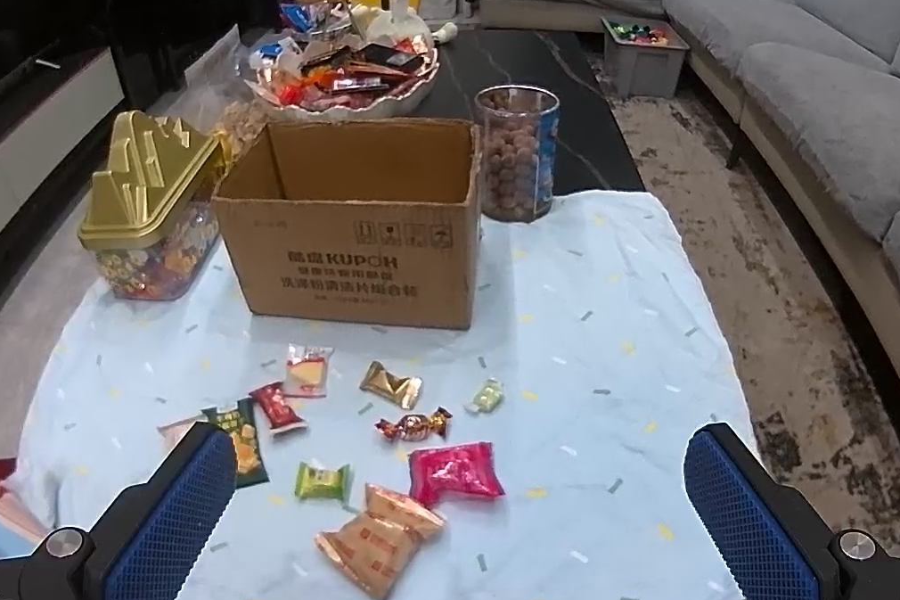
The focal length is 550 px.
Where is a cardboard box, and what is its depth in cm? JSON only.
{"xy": [341, 222], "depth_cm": 45.5}
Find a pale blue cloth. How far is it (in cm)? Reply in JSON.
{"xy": [588, 571], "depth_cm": 35.3}
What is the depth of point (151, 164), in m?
0.544
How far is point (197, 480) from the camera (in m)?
0.090
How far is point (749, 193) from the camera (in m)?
1.407
